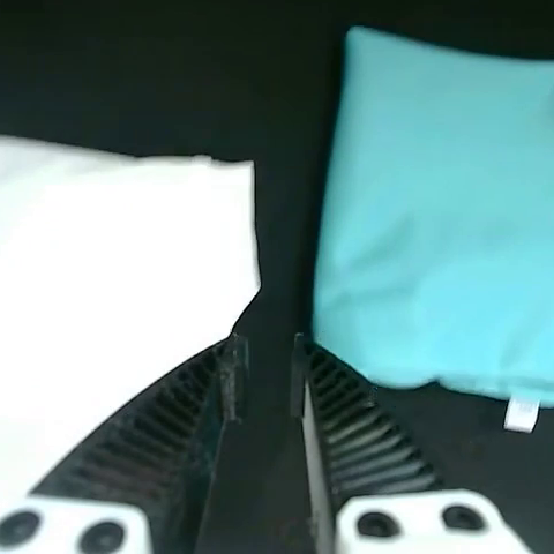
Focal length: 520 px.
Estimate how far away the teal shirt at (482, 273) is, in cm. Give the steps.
Real span: about 15.4 cm
Edge pixels: (467, 392), (510, 59)
Span in pixels = sqrt((510 - 467)^2 + (392 - 59)^2) = 336 px
Distance = focal length * real span / span in pixels = 520 * 15.4 / 336 = 23.8 cm
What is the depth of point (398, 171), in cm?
23.7
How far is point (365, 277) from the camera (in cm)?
23.0
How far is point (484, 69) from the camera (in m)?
0.241
